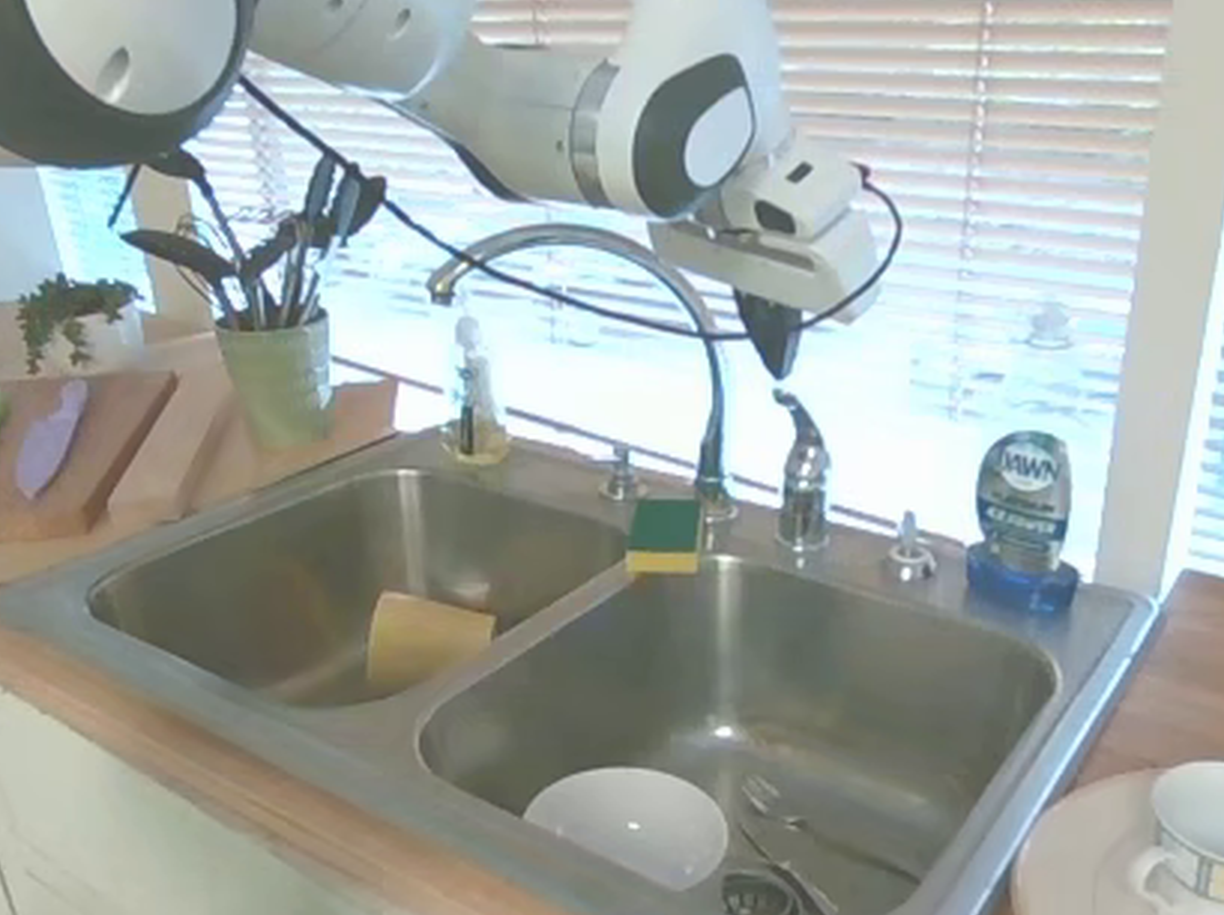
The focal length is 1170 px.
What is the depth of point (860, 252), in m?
0.79
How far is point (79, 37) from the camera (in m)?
0.34
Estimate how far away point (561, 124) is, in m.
0.69
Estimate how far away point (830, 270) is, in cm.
78.2
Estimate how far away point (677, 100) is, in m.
0.67
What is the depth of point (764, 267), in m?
0.84
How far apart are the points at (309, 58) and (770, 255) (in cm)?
40.0
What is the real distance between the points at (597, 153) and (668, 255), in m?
0.24
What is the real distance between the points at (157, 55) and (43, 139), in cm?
4.3
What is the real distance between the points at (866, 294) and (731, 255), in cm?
11.0
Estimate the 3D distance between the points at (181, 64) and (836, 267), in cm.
49.4
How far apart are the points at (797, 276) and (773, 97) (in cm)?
12.3
